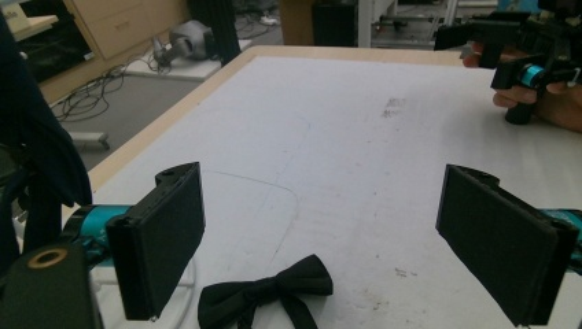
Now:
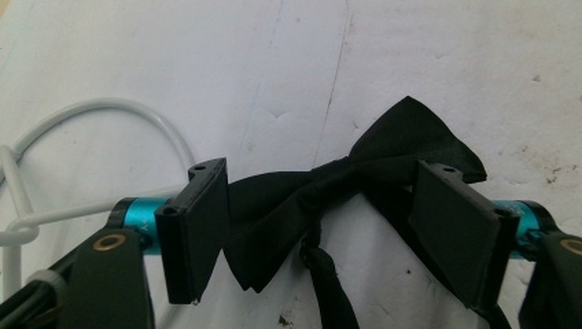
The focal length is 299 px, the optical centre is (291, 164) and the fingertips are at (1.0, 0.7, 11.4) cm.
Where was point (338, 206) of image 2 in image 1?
[265, 304]
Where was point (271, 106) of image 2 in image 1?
[246, 248]
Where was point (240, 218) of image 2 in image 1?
[209, 302]
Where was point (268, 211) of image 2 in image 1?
[226, 299]
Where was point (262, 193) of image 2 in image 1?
[227, 290]
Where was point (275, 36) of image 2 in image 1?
[258, 213]
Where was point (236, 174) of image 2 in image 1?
[217, 281]
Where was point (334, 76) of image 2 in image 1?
[282, 238]
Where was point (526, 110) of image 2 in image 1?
[370, 271]
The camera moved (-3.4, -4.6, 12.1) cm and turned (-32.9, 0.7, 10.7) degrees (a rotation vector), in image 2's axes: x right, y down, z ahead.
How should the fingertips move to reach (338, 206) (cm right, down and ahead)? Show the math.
Match in image 1: (265, 304)
Lens distortion: small
Corrected for the turn = (265, 304) rotated by (32.9, -0.7, -10.7) degrees = (272, 126)
Disparity in y = 126 − 206 = -80 px
Pixels from centre = 126 − 164 = -38 px
Depth = (focal length × move down − pixels from centre × move ahead) / disparity = (299 × (-4.6) − (-38) × 12.1) / (-80) = (-1375.4 − (-459.8)) / (-80) = -915.6 / (-80) = 11.4 cm
Right of the camera = (x − centre x) × depth / focal length = (338 − 291) × 11.4 / 299 = 1.8 cm
Down from the camera = (y − centre y) × depth / focal length = (206 − 164) × 11.4 / 299 = 1.6 cm
From the fingertips = (right, down, depth) − fingertips = (1.8, 1.6, 11.4) − (1.0, 0.7, 11.4) = (0.8, 0.9, 0.0) cm
Between the fingers? yes
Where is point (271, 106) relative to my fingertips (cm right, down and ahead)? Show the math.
Match in image 1: (246, 248)
Lens distortion: small
Corrected for the turn = (246, 248) rotated by (32.9, -0.7, -10.7) degrees = (242, 80)
Disparity in x = 242 − 271 = -29 px
Pixels from centre = 242 − 291 = -49 px
Depth = (focal length × move right − pixels from centre × move ahead) / disparity = (299 × (-3.4) − (-49) × 12.1) / (-29) = (-1016.6 − (-592.9)) / (-29) = -423.7 / (-29) = 14.6 cm
Right of the camera = (x − centre x) × depth / focal length = (271 − 291) × 14.6 / 299 = -1.0 cm
Down from the camera = (y − centre y) × depth / focal length = (106 − 164) × 14.6 / 299 = -2.8 cm
From the fingertips = (right, down, depth) − fingertips = (-1.0, -2.8, 14.6) − (1.0, 0.7, 11.4) = (-2.0, -3.5, 3.2) cm
Between the fingers? no
